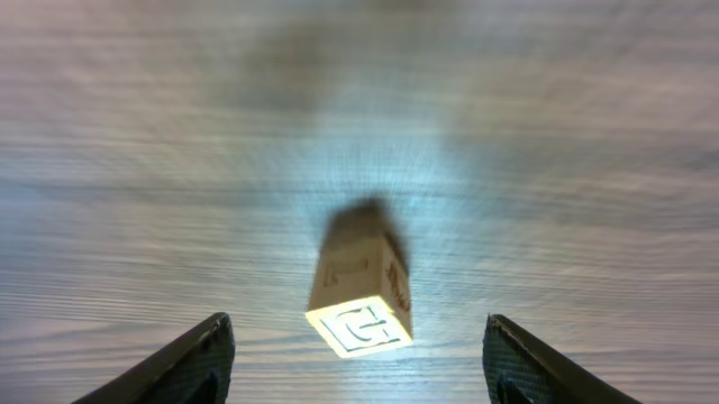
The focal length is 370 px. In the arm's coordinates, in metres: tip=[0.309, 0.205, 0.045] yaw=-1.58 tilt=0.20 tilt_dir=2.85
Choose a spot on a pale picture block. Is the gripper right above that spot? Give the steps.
Pale picture block: at (357, 314)
Where the gripper would land: (364, 212)
Offset right in the image ≈ -0.001 m
Offset up in the image ≈ -0.021 m
Image right, in the arm's axes = (cos(yaw), sin(yaw)) = (cos(-1.58), sin(-1.58)) = (-0.009, -1.000)
Image up, in the arm's axes = (-sin(yaw), cos(yaw)) = (1.000, -0.009)
Move = offset right × image right + offset up × image up = -0.001 × (-0.009, -1.000) + (-0.021) × (1.000, -0.009) = (-0.021, 0.001) m
New position = tip + move = (0.309, 0.205) + (-0.021, 0.001) = (0.288, 0.206) m
Length of the move = √((-0.021)² + 0.001²) = 0.021 m
Lined up (within 0.02 m)? 0.021 ≥ 0.02, so no
